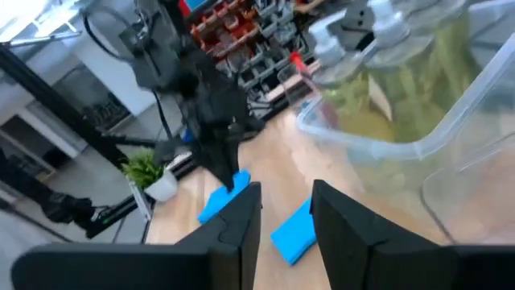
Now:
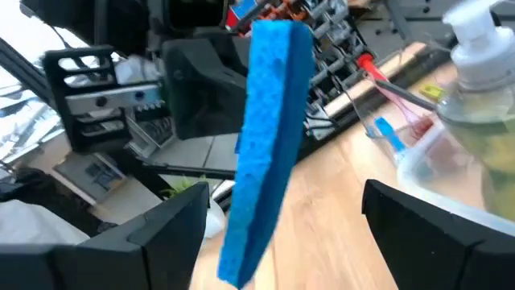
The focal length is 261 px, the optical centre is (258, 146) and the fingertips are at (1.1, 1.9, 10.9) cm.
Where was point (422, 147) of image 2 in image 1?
[313, 103]
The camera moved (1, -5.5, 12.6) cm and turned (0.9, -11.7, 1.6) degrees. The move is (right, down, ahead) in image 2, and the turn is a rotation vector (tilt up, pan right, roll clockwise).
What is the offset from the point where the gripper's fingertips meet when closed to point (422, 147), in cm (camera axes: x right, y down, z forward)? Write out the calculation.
Match in image 1: (313, 103)
Lens distortion: small
With the camera's turn undone = (313, 103) rotated by (-0.9, 11.7, -1.6) degrees = (370, 102)
Shift in x = 370 − 422 = -52 px
Pixels from centre = 370 − 258 = 112 px
Depth = (focal length × move right − pixels from centre × move ahead) / shift = (261 × 1 − 112 × 12.6) / (-52) = (261 − 1411.2) / (-52) = -1150.2 / (-52) = 22.1 cm
Right of the camera = (x − centre x) × depth / focal length = (422 − 258) × 22.1 / 261 = 13.9 cm
Down from the camera = (y − centre y) × depth / focal length = (147 − 146) × 22.1 / 261 = 0.1 cm
From the fingertips = (right, down, depth) − fingertips = (13.9, 0.1, 22.1) − (1.1, 1.9, 10.9) = (12.8, -1.8, 11.2) cm
Would closing now pinch that exact spot? no
